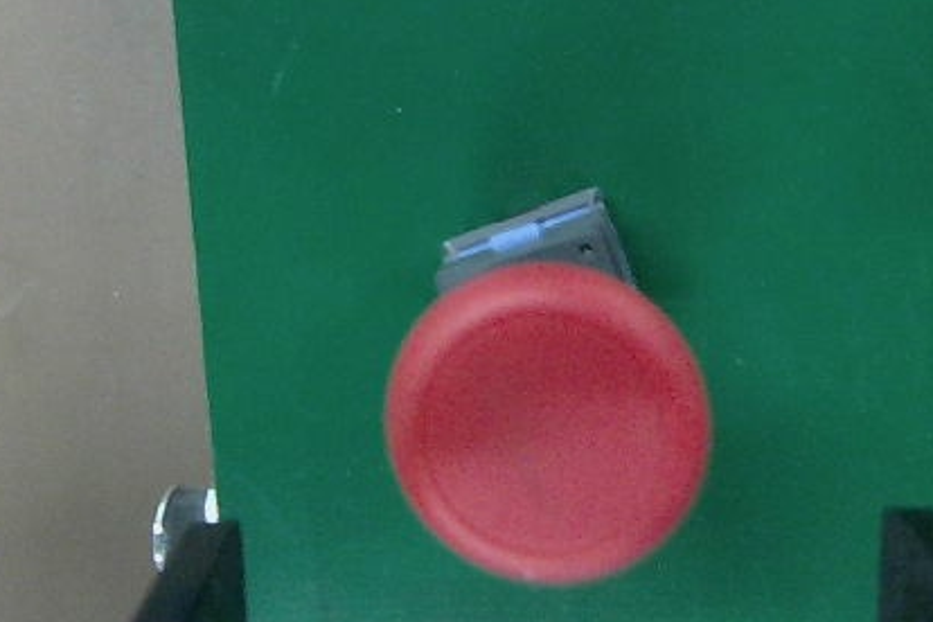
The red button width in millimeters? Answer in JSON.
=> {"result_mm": 48}
